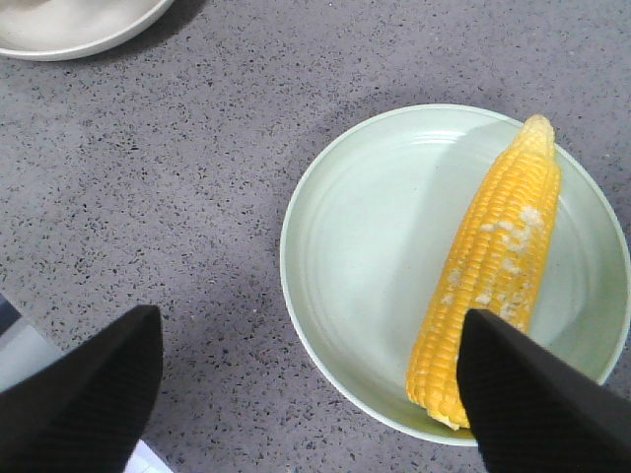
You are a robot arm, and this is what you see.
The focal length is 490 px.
- farther of the spot at (521, 31) and the spot at (111, 266): The spot at (521, 31)
- the spot at (89, 271) ↔ the spot at (111, 266) distance: 0.5 in
- the spot at (574, 103) range from camera: 13.2 in
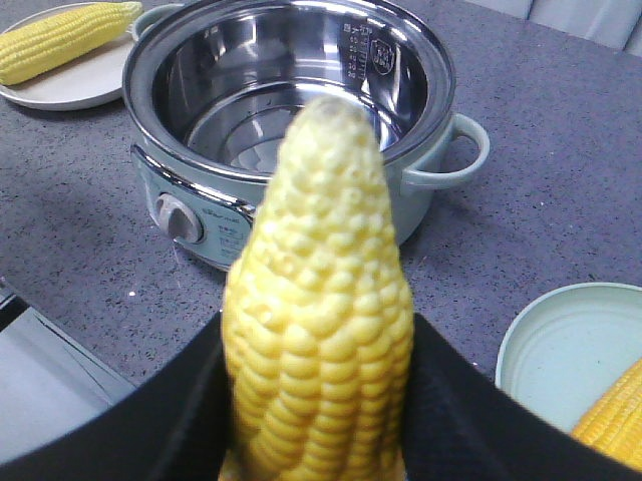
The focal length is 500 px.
- farther of the spot at (206, 279) and the spot at (315, 165): The spot at (206, 279)
- the spot at (265, 74) ↔ the spot at (48, 37) distance: 10.1 in
- the spot at (554, 380) range from camera: 13.4 in
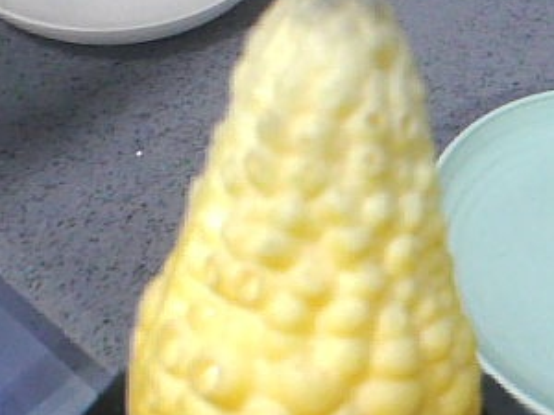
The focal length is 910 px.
- farther of the spot at (67, 106) and the spot at (316, 314): The spot at (67, 106)
- the spot at (133, 257) ↔ the spot at (56, 144) distance: 3.4 in
- the spot at (133, 257) range from camera: 16.5 in
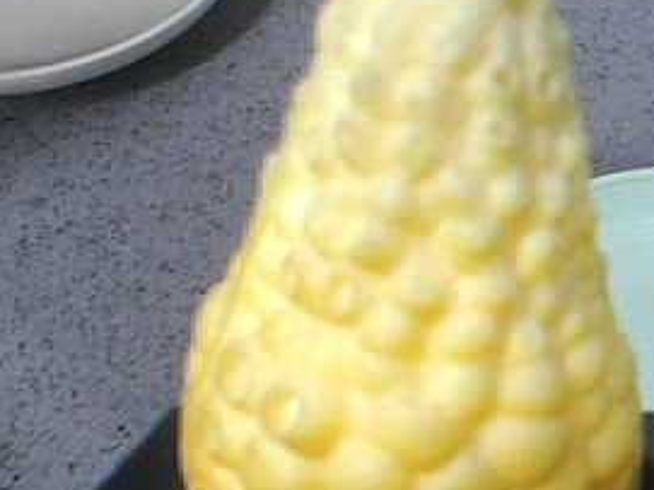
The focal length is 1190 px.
- farther of the spot at (228, 196) and the spot at (305, 102): The spot at (228, 196)
- the spot at (532, 356) ↔ the spot at (228, 196) distance: 14.1 in
- the spot at (146, 54) range from camera: 18.2 in
